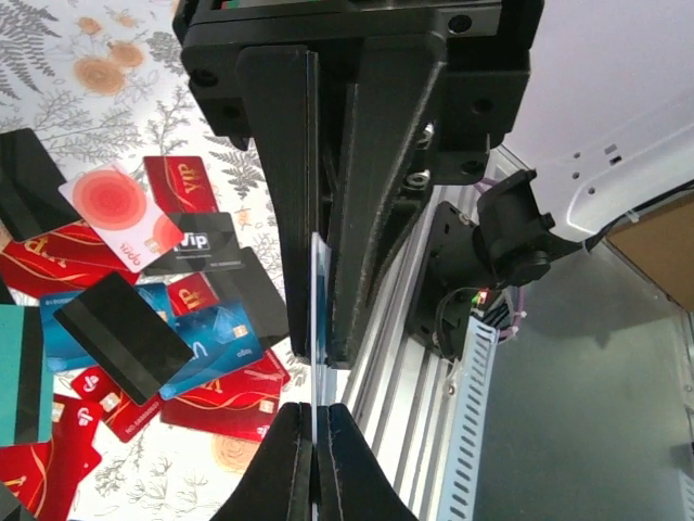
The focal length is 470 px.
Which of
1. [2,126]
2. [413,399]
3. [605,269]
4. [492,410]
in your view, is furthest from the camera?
[605,269]

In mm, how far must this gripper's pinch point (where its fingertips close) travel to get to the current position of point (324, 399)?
9

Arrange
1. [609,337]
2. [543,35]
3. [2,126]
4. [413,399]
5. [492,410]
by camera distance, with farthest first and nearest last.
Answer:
[609,337] > [543,35] > [492,410] > [413,399] > [2,126]

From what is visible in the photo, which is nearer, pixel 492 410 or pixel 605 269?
pixel 492 410

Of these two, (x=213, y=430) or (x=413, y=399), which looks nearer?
(x=213, y=430)

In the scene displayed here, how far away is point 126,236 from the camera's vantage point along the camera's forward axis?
1.130 ft

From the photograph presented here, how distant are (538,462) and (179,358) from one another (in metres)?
0.387

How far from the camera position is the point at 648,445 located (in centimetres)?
63.2

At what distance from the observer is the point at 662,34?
589mm

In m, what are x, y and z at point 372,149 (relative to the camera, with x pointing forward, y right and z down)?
(0.113, 0.006, -0.026)

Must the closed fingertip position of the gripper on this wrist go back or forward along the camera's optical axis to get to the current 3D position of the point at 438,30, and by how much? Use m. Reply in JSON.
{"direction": "forward", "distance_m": 0.020}

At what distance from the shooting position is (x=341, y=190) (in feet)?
0.377

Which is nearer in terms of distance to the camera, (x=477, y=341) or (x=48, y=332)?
(x=48, y=332)

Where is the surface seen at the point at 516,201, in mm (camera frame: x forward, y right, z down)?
(430, 150, -53)

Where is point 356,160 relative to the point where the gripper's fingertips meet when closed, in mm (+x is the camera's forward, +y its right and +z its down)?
(18, 8, -58)

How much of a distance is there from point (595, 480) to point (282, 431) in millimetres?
586

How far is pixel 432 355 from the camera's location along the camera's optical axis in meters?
0.479

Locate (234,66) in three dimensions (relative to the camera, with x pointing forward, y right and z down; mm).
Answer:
(127, -31, -54)

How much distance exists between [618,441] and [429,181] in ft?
1.936

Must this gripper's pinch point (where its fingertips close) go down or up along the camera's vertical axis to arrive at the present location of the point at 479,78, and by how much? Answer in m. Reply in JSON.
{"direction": "up", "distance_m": 0.087}

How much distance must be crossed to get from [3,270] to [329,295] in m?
0.280

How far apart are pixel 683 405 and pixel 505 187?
533mm

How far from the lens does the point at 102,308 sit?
312mm

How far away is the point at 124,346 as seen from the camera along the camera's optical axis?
0.310 metres

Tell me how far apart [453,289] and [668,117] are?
0.771 feet

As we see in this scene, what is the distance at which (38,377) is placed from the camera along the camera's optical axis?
10.80 inches

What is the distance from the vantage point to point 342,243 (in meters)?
0.113
